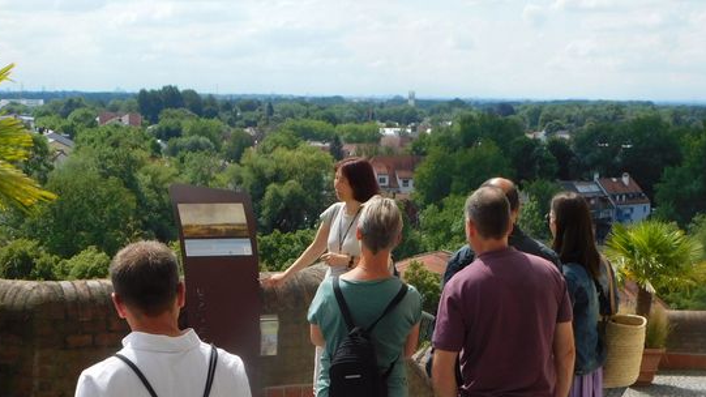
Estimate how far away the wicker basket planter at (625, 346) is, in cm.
546.9
